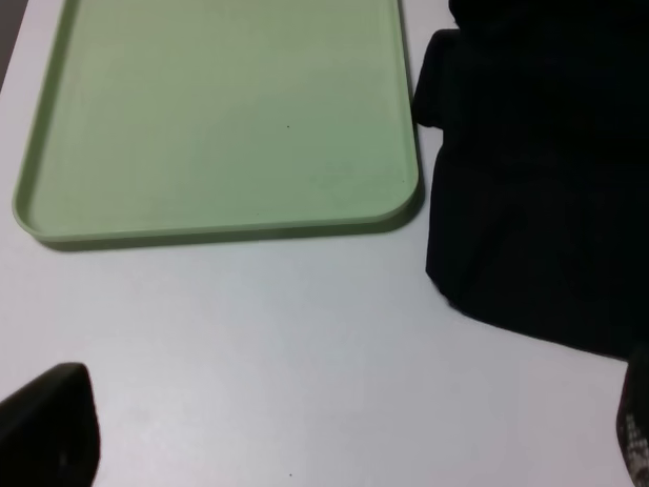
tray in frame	YES
